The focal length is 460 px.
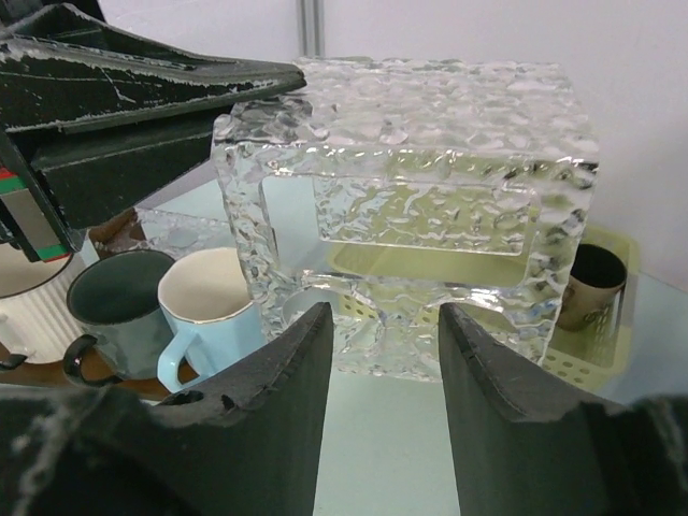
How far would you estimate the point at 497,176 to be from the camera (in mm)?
112

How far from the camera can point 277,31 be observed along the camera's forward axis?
754 millimetres

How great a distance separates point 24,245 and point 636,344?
557 millimetres

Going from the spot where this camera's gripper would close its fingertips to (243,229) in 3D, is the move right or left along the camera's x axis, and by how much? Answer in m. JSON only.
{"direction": "left", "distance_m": 0.042}

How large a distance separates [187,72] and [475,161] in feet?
0.292

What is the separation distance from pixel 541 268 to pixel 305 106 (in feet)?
0.272

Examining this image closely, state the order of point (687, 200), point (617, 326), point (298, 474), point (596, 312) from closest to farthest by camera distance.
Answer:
point (298, 474) < point (617, 326) < point (596, 312) < point (687, 200)

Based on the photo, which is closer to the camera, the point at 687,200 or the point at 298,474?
the point at 298,474

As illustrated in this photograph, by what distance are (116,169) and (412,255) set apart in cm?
9.0

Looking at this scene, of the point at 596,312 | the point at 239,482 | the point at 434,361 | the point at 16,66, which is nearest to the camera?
the point at 239,482

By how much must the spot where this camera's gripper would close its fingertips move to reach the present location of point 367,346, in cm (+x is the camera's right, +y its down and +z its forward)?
(-0.5, 1.3, 1.3)

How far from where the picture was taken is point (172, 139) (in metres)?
0.143

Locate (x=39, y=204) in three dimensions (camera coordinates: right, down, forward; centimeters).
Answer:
(-8.7, -1.5, 14.0)

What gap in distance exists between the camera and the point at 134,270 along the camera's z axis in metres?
0.447

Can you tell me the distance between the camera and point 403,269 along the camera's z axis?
137 mm

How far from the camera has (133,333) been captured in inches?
15.19

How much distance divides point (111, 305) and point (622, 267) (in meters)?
0.505

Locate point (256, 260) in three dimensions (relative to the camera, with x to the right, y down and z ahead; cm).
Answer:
(-2.7, 0.1, 14.7)

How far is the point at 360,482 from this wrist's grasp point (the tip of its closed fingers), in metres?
0.296

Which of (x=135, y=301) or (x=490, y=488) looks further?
(x=135, y=301)

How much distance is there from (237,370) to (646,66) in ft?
1.867

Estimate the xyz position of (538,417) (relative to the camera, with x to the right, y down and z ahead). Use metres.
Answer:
(0.026, 0.022, 0.060)

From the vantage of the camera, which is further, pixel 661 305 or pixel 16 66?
pixel 661 305

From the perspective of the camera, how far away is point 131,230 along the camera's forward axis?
546 millimetres

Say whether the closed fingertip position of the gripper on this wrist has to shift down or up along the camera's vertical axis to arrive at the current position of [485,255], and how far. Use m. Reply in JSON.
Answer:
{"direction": "up", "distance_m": 0.018}

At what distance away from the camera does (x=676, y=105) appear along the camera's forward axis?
473 millimetres

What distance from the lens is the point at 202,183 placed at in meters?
0.768
